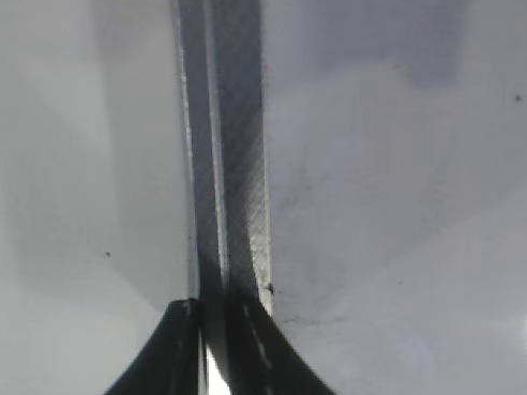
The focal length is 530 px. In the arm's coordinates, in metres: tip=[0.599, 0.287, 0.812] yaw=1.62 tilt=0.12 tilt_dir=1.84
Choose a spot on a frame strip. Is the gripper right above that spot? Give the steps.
Frame strip: at (234, 175)
Going straight down, the gripper lands at: (216, 342)
Gap right in the image ≈ 0.003 m
Gap up in the image ≈ 0.041 m
Image right, in the arm's axes = (cos(yaw), sin(yaw)) = (cos(1.62), sin(1.62)) = (-0.049, 0.999)
Image up, in the arm's axes = (-sin(yaw), cos(yaw)) = (-0.999, -0.049)
Move = gap right · image right + gap up · image up = 0.003 · (-0.049, 0.999) + 0.041 · (-0.999, -0.049) = (-0.041, 0.001) m
Goal = tip + move = (0.599, 0.287) + (-0.041, 0.001) = (0.558, 0.288) m
Distance to move = √((-0.041)² + 0.001²) = 0.041 m
Lined up (within 0.02 m)? 0.041 ≥ 0.02, so no
